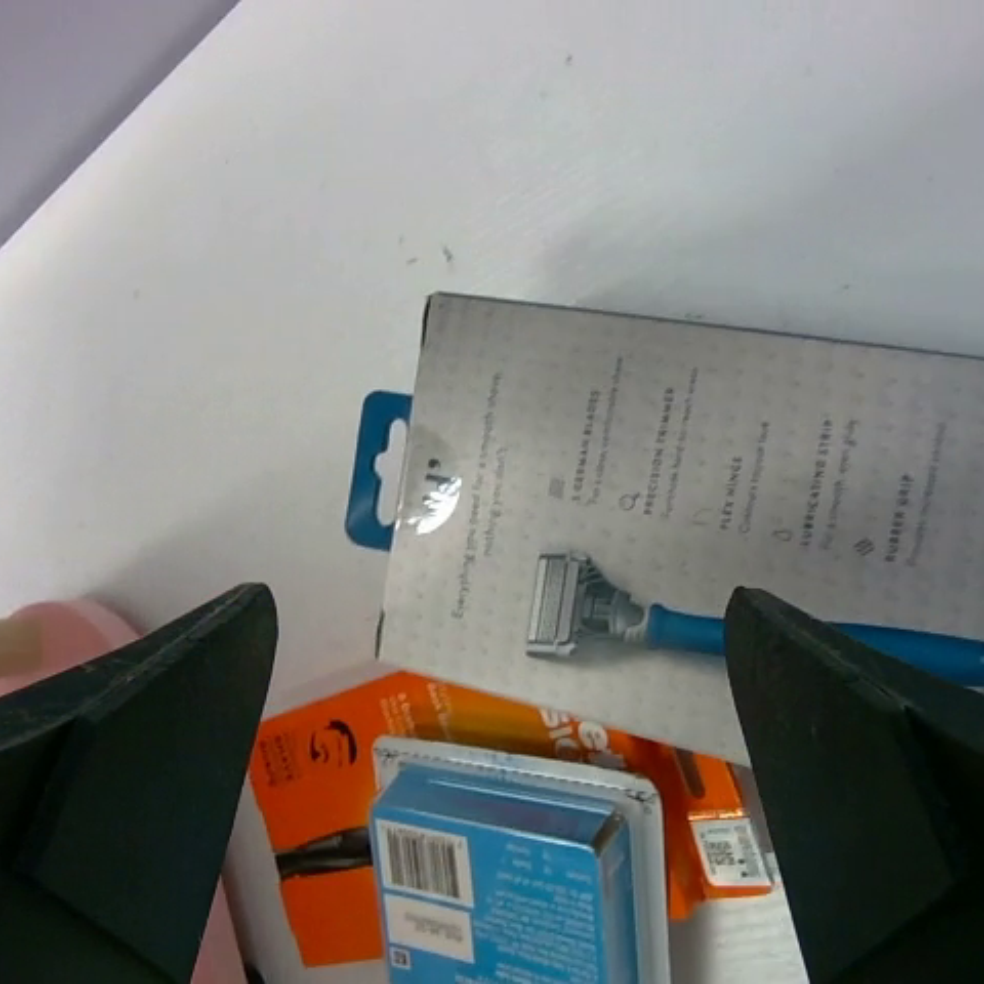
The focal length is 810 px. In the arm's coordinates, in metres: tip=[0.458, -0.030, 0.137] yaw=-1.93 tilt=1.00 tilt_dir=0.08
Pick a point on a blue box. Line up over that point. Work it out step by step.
Blue box: at (501, 876)
Where the gripper would land: (644, 561)
Error right in the picture ≈ -0.047 m
Error up in the picture ≈ -0.098 m
Picture right, in the arm's axes = (cos(yaw), sin(yaw)) = (cos(-1.93), sin(-1.93)) = (-0.352, -0.936)
Picture up, in the arm's axes = (-sin(yaw), cos(yaw)) = (0.936, -0.352)
Move = error right · picture right + error up · picture up = -0.047 · (-0.352, -0.936) + (-0.098) · (0.936, -0.352) = (-0.075, 0.078) m
Target = tip + move = (0.458, -0.030) + (-0.075, 0.078) = (0.383, 0.048) m
Length of the move = √((-0.075)² + 0.078²) = 0.108 m
Lined up before moving (within 0.02 m)? 0.108 ≥ 0.02, so no
